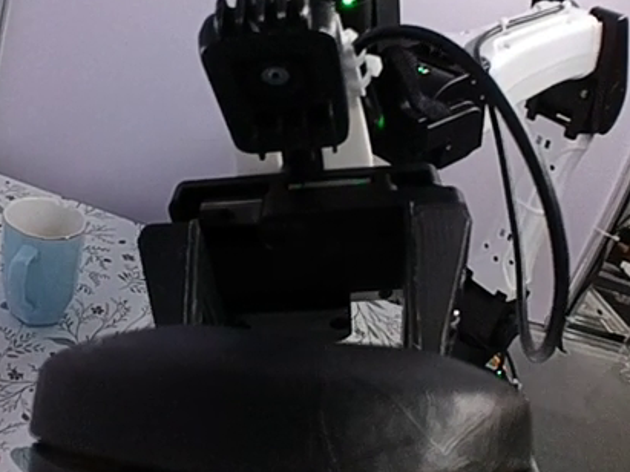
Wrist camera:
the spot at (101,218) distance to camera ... 27.8 in
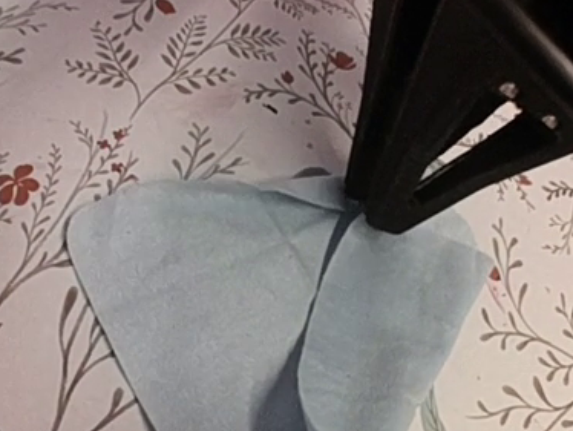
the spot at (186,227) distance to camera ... 6.1 in
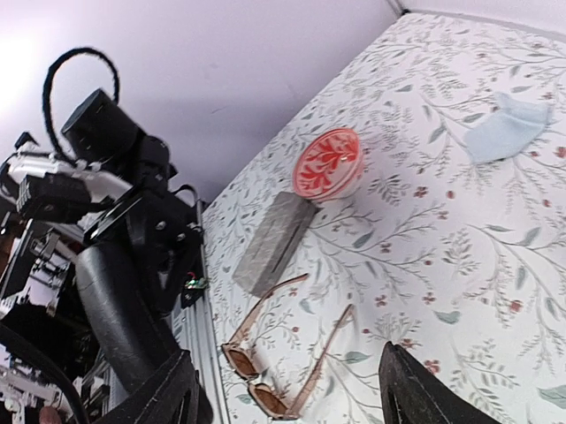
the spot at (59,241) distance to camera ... 31.8 in
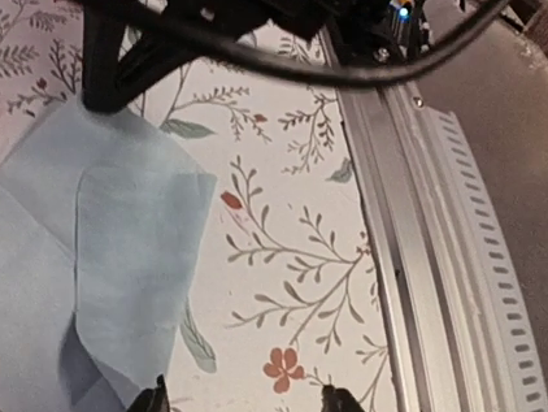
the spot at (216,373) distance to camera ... 6.3 in
